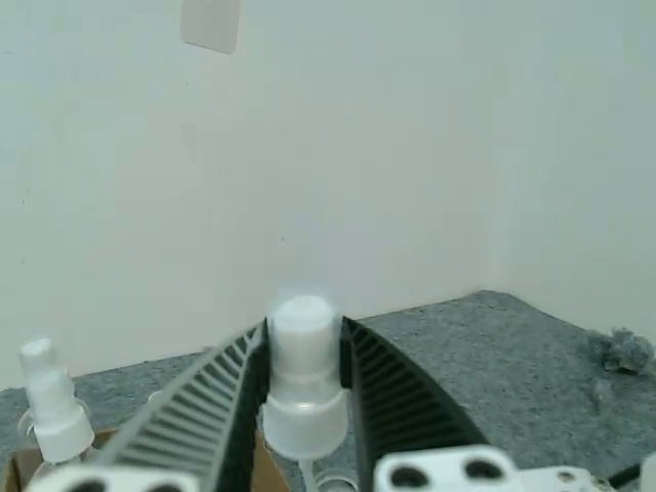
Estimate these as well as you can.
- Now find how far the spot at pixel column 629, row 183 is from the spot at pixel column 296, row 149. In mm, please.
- 485 mm
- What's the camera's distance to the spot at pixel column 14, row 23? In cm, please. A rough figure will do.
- 44 cm
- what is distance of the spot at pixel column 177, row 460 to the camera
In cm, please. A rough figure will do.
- 8 cm
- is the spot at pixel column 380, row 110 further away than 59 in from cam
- No
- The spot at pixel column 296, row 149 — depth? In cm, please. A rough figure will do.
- 61 cm
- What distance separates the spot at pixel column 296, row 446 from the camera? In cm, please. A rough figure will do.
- 13 cm
